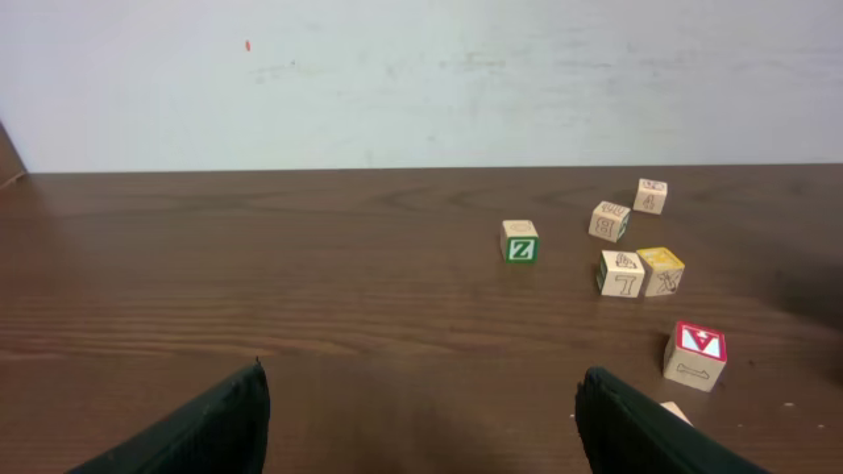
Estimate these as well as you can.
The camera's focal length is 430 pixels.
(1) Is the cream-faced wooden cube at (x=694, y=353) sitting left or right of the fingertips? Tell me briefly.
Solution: Right, I think.
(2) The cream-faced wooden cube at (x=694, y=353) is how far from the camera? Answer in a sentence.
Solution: The cream-faced wooden cube at (x=694, y=353) sits about 0.279 metres away.
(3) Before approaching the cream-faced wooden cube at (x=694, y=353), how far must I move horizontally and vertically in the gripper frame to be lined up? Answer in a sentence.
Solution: The in-plane displacement from the gripper axis to the cream-faced wooden cube at (x=694, y=353) amounts to 0.178 metres to the right and 0.119 metres down.
